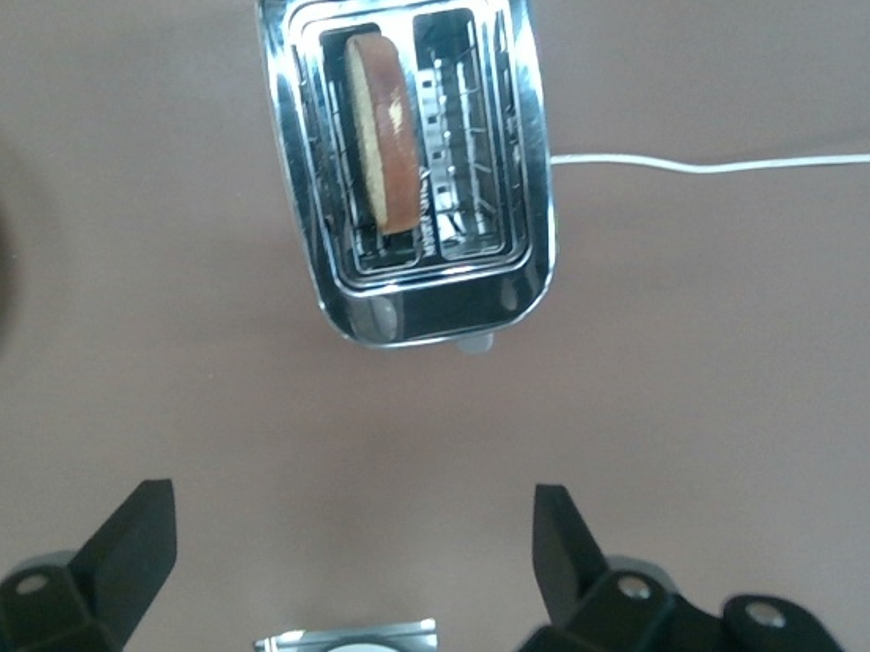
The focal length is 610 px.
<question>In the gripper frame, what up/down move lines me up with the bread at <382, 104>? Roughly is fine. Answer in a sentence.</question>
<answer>The TCP, moving up or down in gripper coordinates to center on the bread at <382, 104>, needs to go 0.13 meters up.</answer>
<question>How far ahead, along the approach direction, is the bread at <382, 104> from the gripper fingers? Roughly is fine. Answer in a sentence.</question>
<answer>Along the tool axis, the bread at <382, 104> sits beyond the tool tip by 0.14 meters.</answer>
